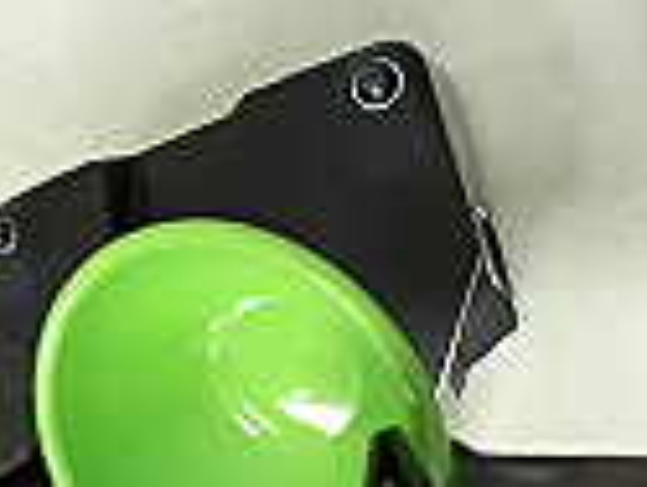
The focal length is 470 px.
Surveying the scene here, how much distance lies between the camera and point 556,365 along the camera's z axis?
666 mm

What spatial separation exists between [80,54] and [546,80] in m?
0.91

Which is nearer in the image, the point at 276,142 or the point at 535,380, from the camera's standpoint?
the point at 276,142

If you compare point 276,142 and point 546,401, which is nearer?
point 276,142

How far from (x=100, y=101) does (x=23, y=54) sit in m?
0.26

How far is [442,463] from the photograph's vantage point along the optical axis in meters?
0.15

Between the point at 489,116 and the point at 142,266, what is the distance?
0.67 meters

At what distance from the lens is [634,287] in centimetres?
63.6

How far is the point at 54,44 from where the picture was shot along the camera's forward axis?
102.0cm

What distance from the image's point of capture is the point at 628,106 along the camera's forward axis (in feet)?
2.10

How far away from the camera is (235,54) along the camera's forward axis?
86.0 centimetres

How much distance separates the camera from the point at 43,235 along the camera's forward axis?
0.63 metres

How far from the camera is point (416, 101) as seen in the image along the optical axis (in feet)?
1.49

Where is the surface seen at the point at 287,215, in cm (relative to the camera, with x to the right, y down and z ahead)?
(-3.8, -3.0, 50.0)

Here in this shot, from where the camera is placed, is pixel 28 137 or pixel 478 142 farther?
pixel 28 137

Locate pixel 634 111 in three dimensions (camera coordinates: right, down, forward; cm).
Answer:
(43.8, -18.7, 63.8)

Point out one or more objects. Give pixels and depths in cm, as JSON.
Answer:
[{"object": "green bowl", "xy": [235, 365], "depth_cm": 17.0}]

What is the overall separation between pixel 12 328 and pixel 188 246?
616 mm
